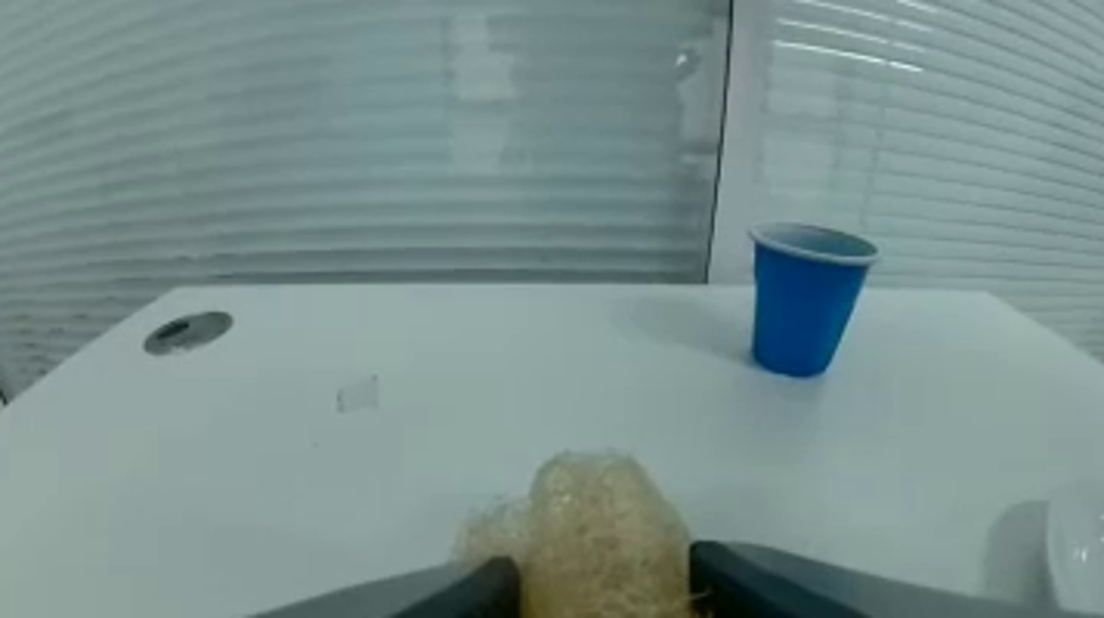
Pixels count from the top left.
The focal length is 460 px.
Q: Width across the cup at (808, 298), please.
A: about 5.3 centimetres
